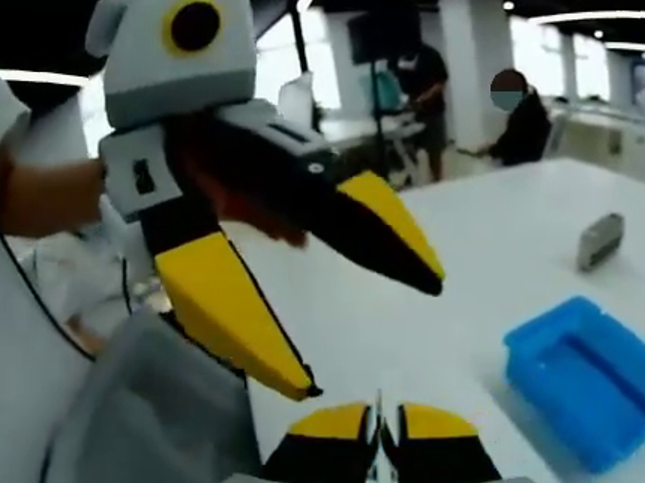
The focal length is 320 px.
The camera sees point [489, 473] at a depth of 2.1 inches.
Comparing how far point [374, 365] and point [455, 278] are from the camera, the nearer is point [374, 365].
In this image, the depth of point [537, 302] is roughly 13.4 inches.
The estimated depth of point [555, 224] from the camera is 19.7 inches.
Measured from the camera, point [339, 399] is 11.7 inches away.
